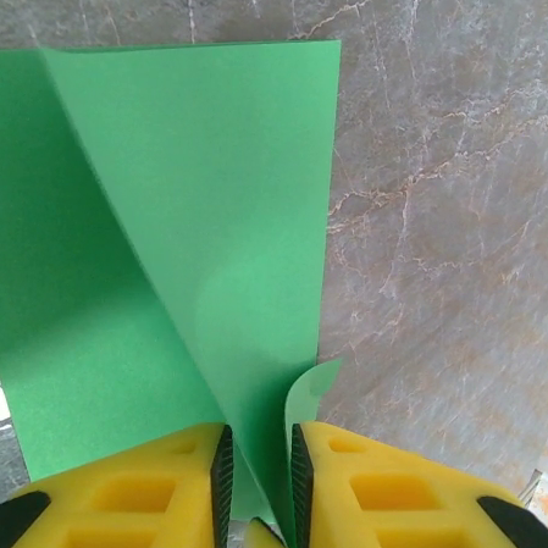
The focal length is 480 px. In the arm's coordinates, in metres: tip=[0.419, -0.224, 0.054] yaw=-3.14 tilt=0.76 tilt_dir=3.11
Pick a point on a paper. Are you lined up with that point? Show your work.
Paper: at (137, 193)
Where the gripper would land if lowered straight down: (155, 356)
Error right in the picture ≈ 0.001 m
Error up in the picture ≈ 0.042 m
Picture right, in the arm's axes = (cos(yaw), sin(yaw)) = (cos(-3.14), sin(-3.14)) = (-1.000, -0.002)
Picture up, in the arm's axes = (-sin(yaw), cos(yaw)) = (0.002, -1.000)
Move = error right * picture right + error up * picture up = 0.001 * (-1.000, -0.002) + 0.042 * (0.002, -1.000) = (-0.001, -0.042) m
New position = tip + move = (0.419, -0.224) + (-0.001, -0.042) = (0.418, -0.266) m
Distance to move = sqrt((-0.001)^2 + (-0.042)^2) = 0.042 m
Lined up (within 0.02 m)? 0.042 >= 0.02, so no
